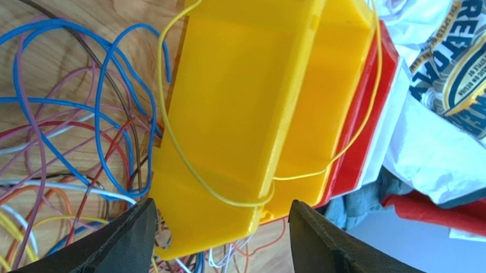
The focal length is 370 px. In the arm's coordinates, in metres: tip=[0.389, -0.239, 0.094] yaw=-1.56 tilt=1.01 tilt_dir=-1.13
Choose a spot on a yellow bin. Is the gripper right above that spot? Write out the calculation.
Yellow bin: at (277, 36)
Going straight down, the gripper lands at: (92, 152)
Error right in the image ~ 0.064 m
Error up in the image ~ 0.057 m
Image right, in the arm's axes = (cos(yaw), sin(yaw)) = (cos(-1.56), sin(-1.56)) = (0.011, -1.000)
Image up, in the arm's axes = (-sin(yaw), cos(yaw)) = (1.000, 0.011)
Move = error right * image right + error up * image up = 0.064 * (0.011, -1.000) + 0.057 * (1.000, 0.011) = (0.058, -0.063) m
Target = tip + move = (0.389, -0.239) + (0.058, -0.063) = (0.447, -0.302) m
Distance to move = sqrt(0.058**2 + (-0.063)**2) = 0.086 m
Lined up (within 0.02 m)? 0.086 >= 0.02, so no
